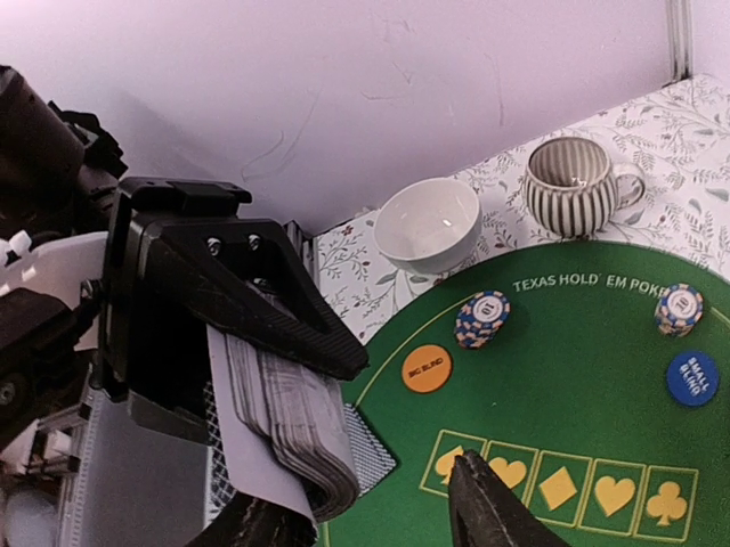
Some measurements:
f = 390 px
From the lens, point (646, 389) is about 25 centimeters away.
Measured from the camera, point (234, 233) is 13 centimeters away.
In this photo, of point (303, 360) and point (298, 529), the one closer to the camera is point (298, 529).
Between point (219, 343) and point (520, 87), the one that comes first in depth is point (219, 343).
